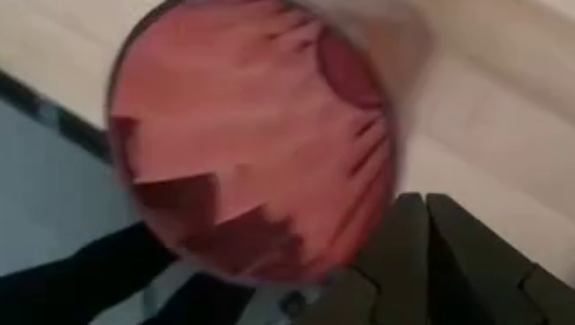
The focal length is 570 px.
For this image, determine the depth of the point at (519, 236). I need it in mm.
311 mm
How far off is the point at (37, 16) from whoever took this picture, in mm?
377 mm
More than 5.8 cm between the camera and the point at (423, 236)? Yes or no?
yes
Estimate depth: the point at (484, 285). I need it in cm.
6.9 cm
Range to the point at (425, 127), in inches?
12.1 in
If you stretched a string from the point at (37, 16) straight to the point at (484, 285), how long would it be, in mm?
372 mm
